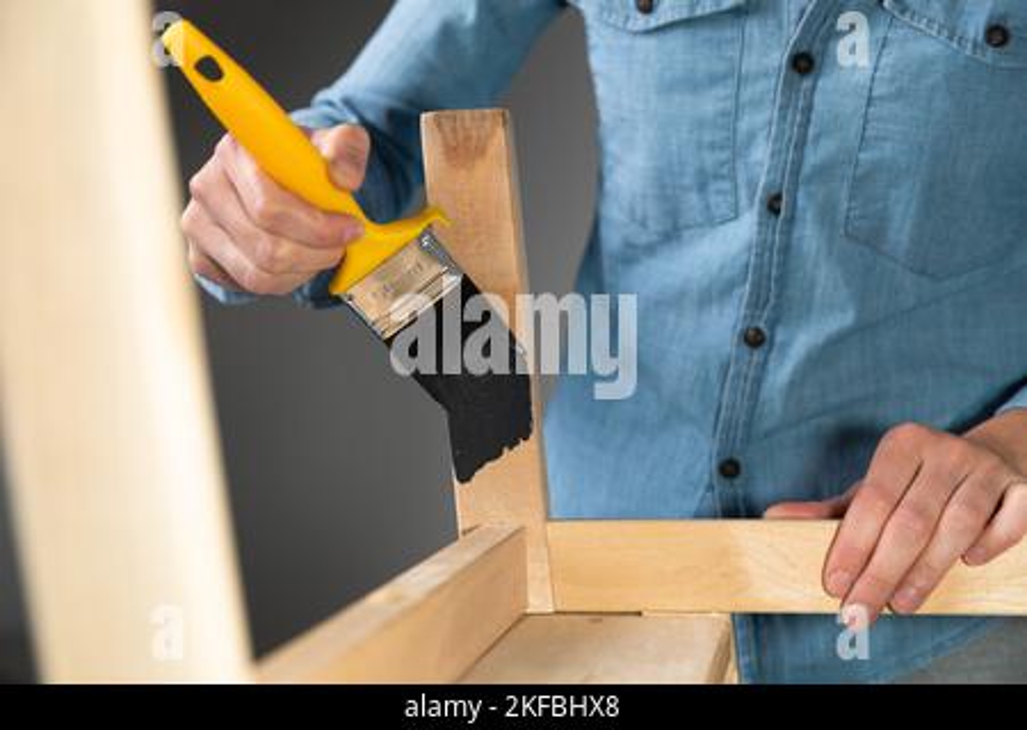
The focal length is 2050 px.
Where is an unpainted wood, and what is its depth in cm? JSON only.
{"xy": [500, 274], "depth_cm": 91.6}
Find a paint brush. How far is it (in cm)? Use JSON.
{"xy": [382, 268], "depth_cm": 88.6}
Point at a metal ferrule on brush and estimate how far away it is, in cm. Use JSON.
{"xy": [405, 286], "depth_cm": 89.1}
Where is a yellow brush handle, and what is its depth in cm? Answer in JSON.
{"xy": [284, 149], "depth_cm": 83.9}
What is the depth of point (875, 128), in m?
1.03
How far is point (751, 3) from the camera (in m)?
1.04
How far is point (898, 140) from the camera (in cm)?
102.7
